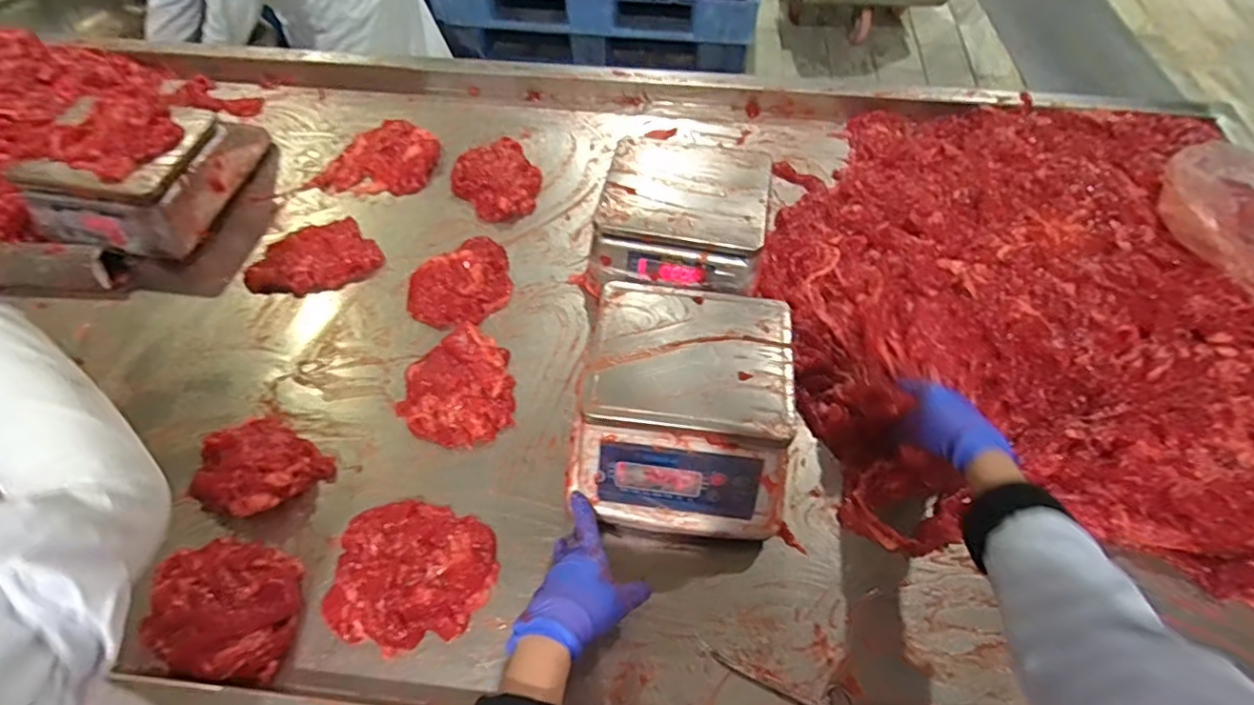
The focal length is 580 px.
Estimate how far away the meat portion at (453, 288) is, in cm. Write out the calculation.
Edges: (408, 282), (513, 283)
Real size ≈ 14.9 cm
Apparent size = √((513 - 408)² + (283 - 282)²) = 105 px
Depth = focal length × real size / apparent size = 580 × 14.9 / 105 = 82.3 cm
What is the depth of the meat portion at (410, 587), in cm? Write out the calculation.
Edges: (333, 577), (498, 577)
Real size ≈ 17.1 cm
Apparent size = 498 - 333 = 165 px
Depth = focal length × real size / apparent size = 580 × 17.1 / 165 = 60.1 cm
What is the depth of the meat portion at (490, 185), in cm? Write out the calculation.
Edges: (450, 180), (542, 180)
Real size ≈ 14.8 cm
Apparent size = 542 - 450 = 92 px
Depth = focal length × real size / apparent size = 580 × 14.8 / 92 = 93.3 cm
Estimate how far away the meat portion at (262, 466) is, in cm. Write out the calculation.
Edges: (189, 494), (318, 448)
Real size ≈ 15.4 cm
Apparent size = √((318 - 189)² + (494 - 448)²) = 137 px
Depth = focal length × real size / apparent size = 580 × 15.4 / 137 = 65.2 cm
